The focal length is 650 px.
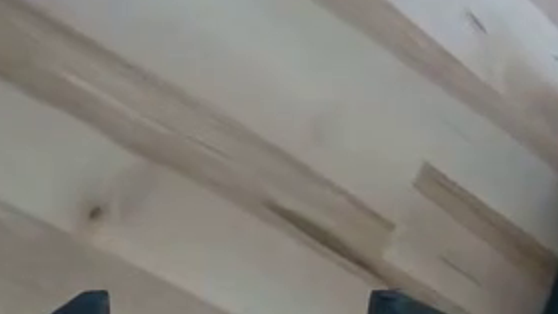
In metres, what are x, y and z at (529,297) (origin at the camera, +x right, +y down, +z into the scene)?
(0.111, 0.063, 0.304)

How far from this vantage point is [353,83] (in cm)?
25.5

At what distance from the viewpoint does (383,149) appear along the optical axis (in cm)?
26.2

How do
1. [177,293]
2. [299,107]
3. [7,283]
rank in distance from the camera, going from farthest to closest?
1. [299,107]
2. [177,293]
3. [7,283]

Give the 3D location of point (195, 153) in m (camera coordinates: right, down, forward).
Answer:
(-0.029, -0.001, 0.220)

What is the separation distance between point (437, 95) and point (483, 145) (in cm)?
3.3

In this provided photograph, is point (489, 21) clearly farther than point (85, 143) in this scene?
Yes

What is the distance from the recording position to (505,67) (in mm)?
295

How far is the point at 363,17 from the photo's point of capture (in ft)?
0.842

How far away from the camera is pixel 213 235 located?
222 mm

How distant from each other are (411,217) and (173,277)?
10.5 centimetres

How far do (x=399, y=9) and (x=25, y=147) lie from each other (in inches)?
6.03

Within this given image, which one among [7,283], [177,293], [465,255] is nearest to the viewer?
[7,283]

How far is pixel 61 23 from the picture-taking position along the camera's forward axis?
19.7cm

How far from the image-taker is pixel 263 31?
234mm

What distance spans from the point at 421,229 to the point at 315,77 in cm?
7.8

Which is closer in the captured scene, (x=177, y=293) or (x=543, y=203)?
(x=177, y=293)

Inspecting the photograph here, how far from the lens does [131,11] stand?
209 millimetres

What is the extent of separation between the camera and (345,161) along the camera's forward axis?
252mm

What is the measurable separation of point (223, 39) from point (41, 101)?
6.6cm

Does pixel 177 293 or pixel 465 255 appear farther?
pixel 465 255

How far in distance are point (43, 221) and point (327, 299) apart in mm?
111

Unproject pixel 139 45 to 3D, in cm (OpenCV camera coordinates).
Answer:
(-4.6, -3.6, 21.0)
